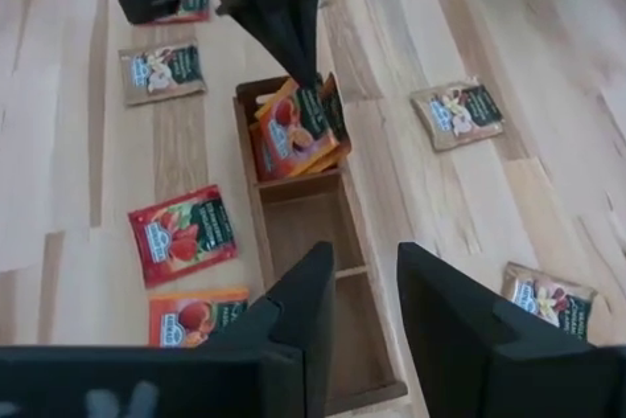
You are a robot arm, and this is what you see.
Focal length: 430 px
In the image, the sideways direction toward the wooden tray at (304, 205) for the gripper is left.
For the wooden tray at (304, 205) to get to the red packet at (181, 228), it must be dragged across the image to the left.
